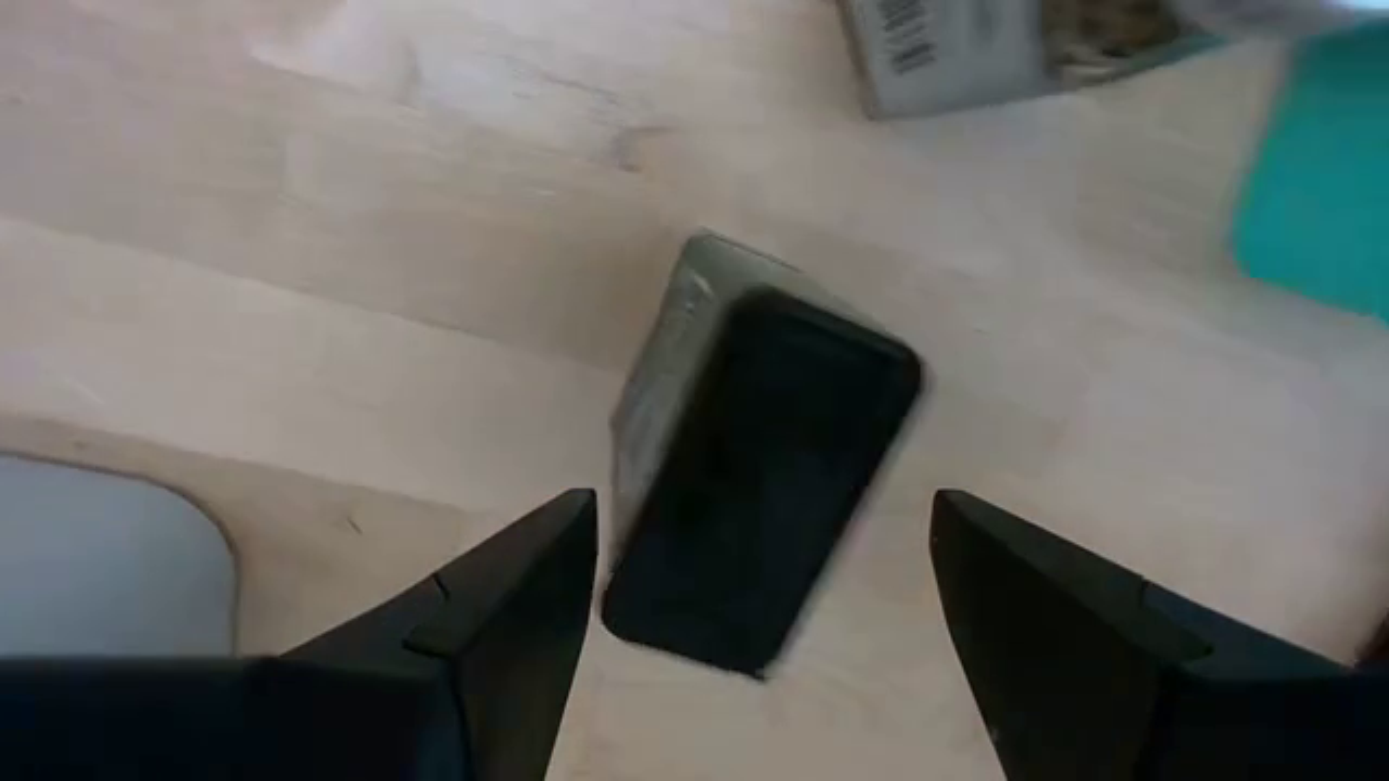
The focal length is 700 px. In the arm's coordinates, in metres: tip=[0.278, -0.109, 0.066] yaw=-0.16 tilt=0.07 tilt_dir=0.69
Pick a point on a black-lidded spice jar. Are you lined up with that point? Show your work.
Black-lidded spice jar: pixel (758, 482)
Spot straight below the gripper: (766, 513)
Offset right in the image ≈ -0.002 m
Offset up in the image ≈ 0.009 m
Image right, in the arm's axes = (cos(yaw), sin(yaw)) = (cos(-0.16), sin(-0.16)) = (0.987, -0.159)
Image up, in the arm's axes = (-sin(yaw), cos(yaw)) = (0.159, 0.987)
Move = offset right * image right + offset up * image up = -0.002 * (0.987, -0.159) + 0.009 * (0.159, 0.987) = (-0.001, 0.009) m
Target = tip + move = (0.278, -0.109) + (-0.001, 0.009) = (0.277, -0.100) m
Length of the move = sqrt((-0.001)^2 + 0.009^2) = 0.009 m
Lined up (within 0.02 m)? 0.009 < 0.02, so yes
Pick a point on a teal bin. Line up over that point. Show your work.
Teal bin: pixel (1327, 176)
Spot straight below the gripper: (766, 513)
Offset right in the image ≈ 0.136 m
Offset up in the image ≈ 0.050 m
Image right, in the arm's axes = (cos(yaw), sin(yaw)) = (cos(-0.16), sin(-0.16)) = (0.987, -0.159)
Image up, in the arm's axes = (-sin(yaw), cos(yaw)) = (0.159, 0.987)
Move = offset right * image right + offset up * image up = 0.136 * (0.987, -0.159) + 0.050 * (0.159, 0.987) = (0.142, 0.028) m
Target = tip + move = (0.278, -0.109) + (0.142, 0.028) = (0.420, -0.081) m
Length of the move = sqrt(0.142^2 + 0.028^2) = 0.145 m
Lined up to begin with (within 0.02 m)? 0.145 >= 0.02, so no
